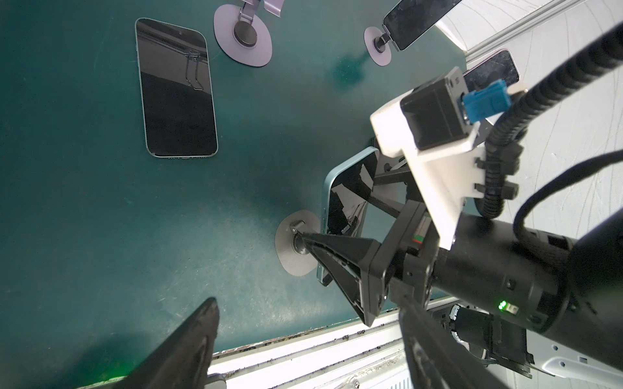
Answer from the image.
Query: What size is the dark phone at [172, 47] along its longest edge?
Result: 15.1 centimetres
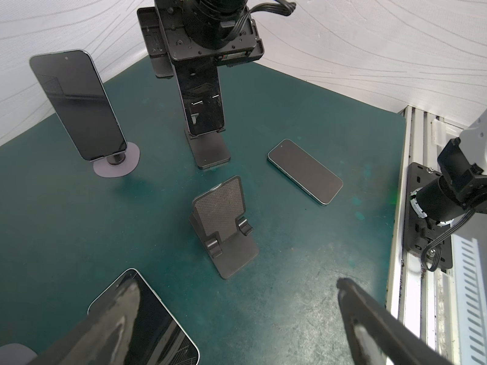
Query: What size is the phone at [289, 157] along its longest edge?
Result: 14.7 centimetres
